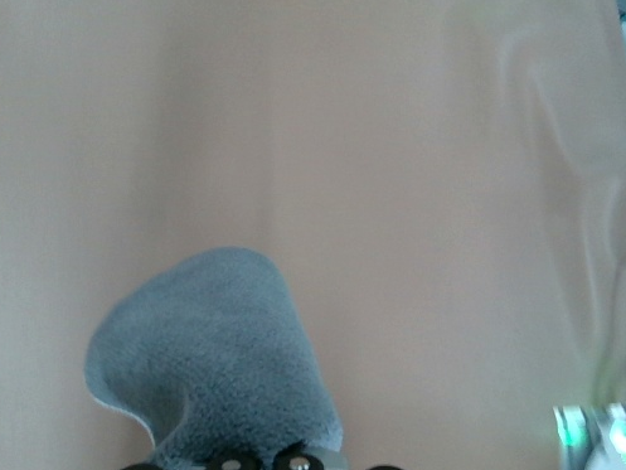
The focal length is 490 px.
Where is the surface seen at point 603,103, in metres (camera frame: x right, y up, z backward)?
(0.453, 0.204, -0.763)

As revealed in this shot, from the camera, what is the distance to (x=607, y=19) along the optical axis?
0.833 metres

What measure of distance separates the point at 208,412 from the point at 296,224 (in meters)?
0.350

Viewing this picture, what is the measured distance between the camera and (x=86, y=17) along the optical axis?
44.1 centimetres

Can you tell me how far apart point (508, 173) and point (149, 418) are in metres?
0.578

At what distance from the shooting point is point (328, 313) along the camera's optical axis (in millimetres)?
469

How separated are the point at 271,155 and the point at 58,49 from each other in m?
0.209

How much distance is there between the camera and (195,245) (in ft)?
1.415

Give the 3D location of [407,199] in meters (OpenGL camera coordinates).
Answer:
(0.105, 0.039, -0.547)

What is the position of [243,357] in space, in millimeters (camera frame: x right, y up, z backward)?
(-21, -37, -147)

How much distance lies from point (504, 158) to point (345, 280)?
0.971 ft

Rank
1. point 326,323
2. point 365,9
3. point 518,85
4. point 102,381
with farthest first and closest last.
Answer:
point 518,85 > point 365,9 > point 326,323 > point 102,381

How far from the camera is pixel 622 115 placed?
0.778m

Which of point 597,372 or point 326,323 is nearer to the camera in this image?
point 326,323

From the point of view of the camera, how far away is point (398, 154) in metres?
0.558

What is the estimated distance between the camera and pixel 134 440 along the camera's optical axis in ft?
1.216

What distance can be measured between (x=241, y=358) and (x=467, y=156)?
0.522m

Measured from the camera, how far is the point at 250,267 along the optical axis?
0.584ft

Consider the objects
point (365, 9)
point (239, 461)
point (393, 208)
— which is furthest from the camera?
point (365, 9)

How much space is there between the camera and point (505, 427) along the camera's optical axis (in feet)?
1.721

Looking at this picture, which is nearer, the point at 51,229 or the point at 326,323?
the point at 51,229

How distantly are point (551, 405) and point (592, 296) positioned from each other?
16.7cm

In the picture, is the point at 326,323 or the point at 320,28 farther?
the point at 320,28
